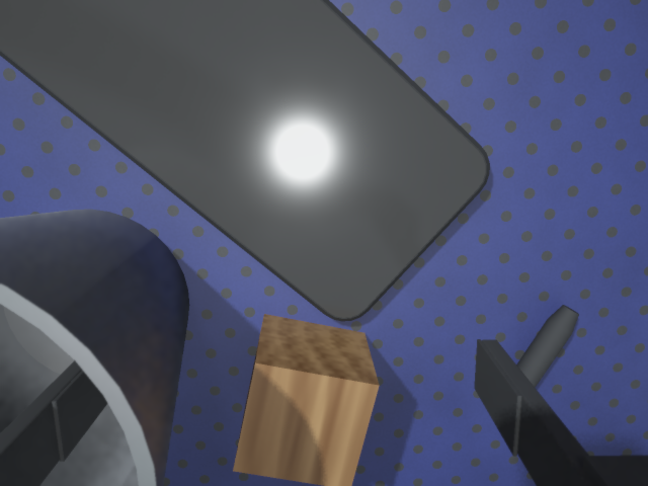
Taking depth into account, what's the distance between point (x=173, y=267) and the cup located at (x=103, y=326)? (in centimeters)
Best guess: 7.3 cm.

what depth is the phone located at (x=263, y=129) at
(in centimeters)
I'd say 15.8 cm.

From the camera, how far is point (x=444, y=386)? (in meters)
It's about 0.192 m away.

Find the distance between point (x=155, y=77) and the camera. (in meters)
0.153 m.

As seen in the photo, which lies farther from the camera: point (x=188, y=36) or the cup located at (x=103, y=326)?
Looks like point (x=188, y=36).

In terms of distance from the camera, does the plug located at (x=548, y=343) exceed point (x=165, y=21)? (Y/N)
Y

